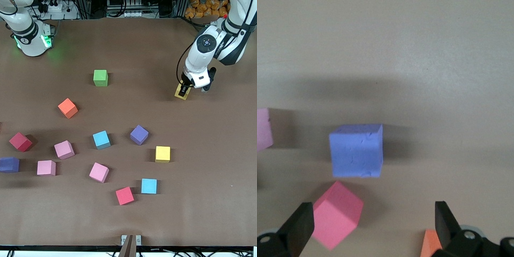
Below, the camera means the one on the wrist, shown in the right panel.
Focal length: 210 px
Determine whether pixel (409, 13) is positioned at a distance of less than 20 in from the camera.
yes
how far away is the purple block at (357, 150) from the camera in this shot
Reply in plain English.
The camera sees the purple block at (357, 150) at a depth of 10.4 in.
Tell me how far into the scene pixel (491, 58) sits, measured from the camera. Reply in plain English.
Pixel (491, 58) lies at roughly 11.2 in from the camera.
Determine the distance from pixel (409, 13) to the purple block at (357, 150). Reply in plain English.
Between pixel (409, 13) and the purple block at (357, 150), the distance is 7.8 in.
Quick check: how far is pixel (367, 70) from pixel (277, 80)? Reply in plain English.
The actual distance between pixel (367, 70) and pixel (277, 80) is close to 5.3 in.
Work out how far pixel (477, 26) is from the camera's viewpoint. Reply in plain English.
The distance between the lens and pixel (477, 26) is 10.9 in.
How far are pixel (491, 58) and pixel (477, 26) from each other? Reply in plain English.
Straight-line distance, pixel (491, 58) to pixel (477, 26): 1.9 in.
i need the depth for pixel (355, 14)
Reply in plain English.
Relative to the camera, pixel (355, 14) sits at a depth of 11.1 in.
